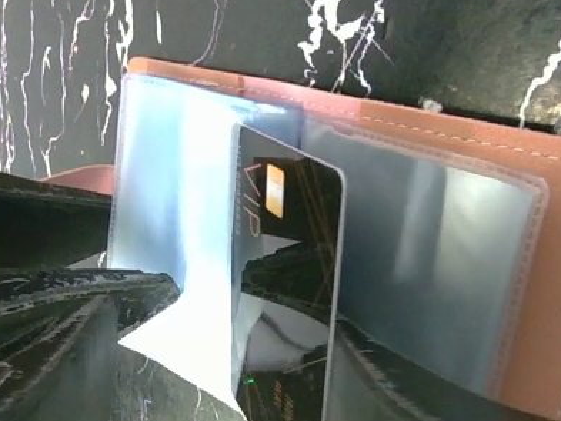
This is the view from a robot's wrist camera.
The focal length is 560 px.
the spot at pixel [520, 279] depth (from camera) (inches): 4
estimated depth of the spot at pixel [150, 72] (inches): 7
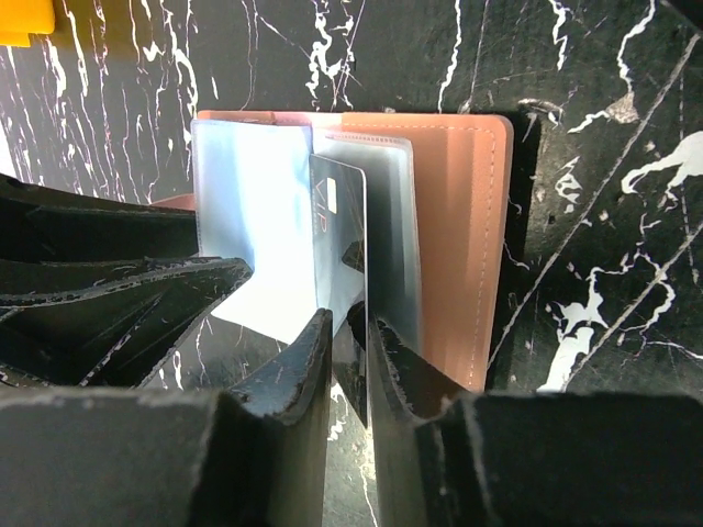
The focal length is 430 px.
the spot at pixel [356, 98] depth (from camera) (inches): 6
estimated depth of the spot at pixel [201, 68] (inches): 8
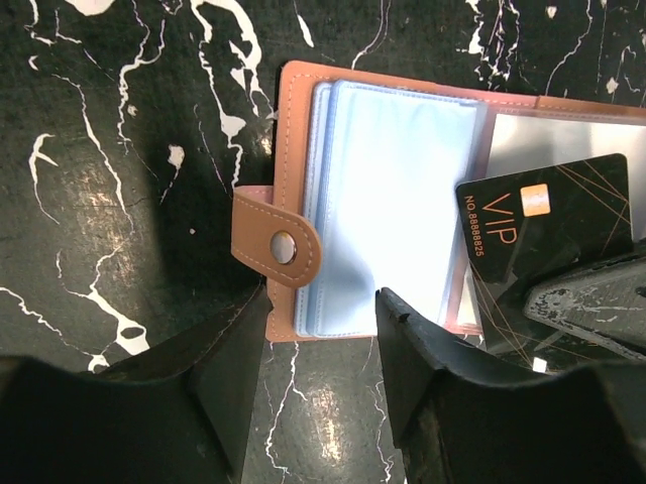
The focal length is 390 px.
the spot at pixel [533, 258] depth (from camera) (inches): 6
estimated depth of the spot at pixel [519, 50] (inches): 6
